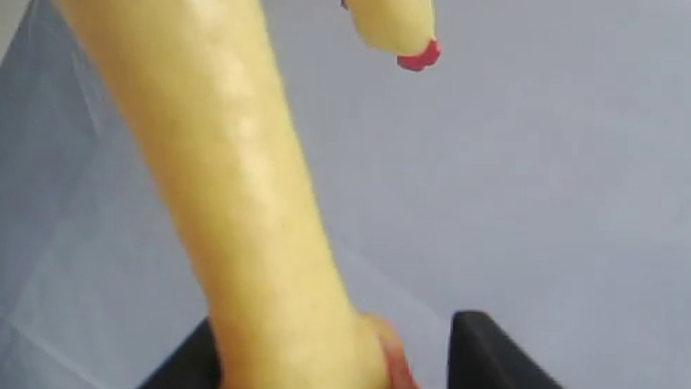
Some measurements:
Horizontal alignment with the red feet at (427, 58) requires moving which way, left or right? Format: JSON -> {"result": "right"}
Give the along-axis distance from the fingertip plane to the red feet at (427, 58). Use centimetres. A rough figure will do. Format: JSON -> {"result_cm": 24}
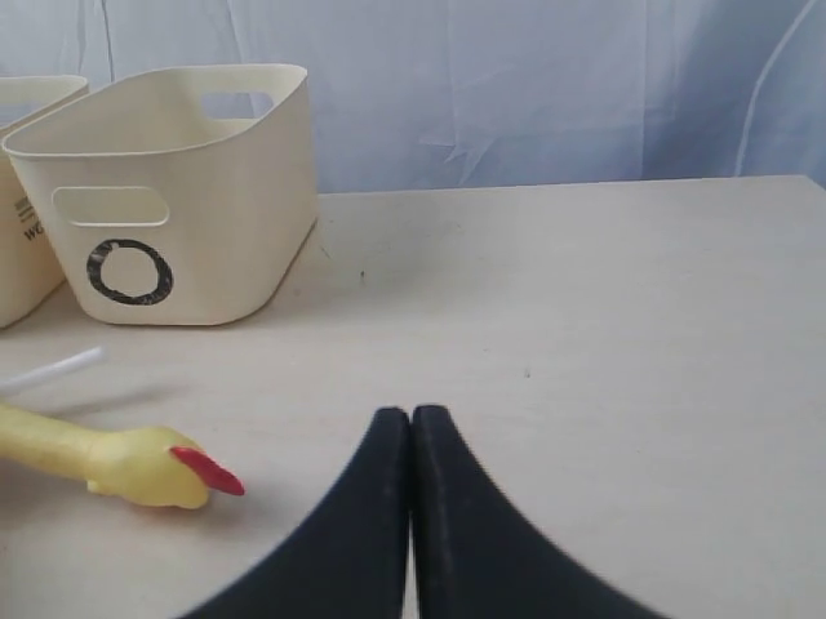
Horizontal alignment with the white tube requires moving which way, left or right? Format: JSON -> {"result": "left"}
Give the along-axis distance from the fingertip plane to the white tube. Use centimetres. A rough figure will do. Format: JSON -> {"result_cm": 27}
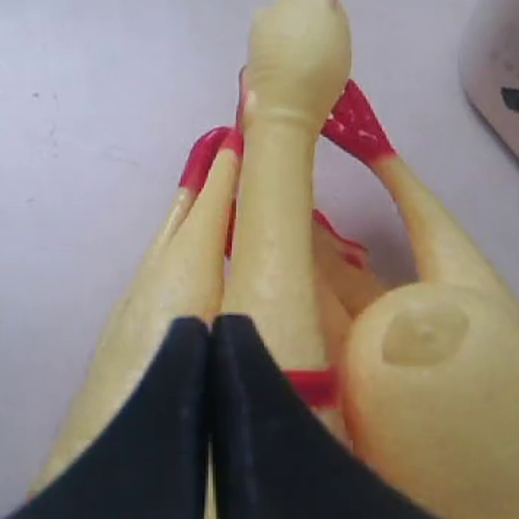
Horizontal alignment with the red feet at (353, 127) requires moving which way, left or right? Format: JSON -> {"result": "right"}
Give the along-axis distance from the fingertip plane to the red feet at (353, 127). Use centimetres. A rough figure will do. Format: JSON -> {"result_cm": 20}
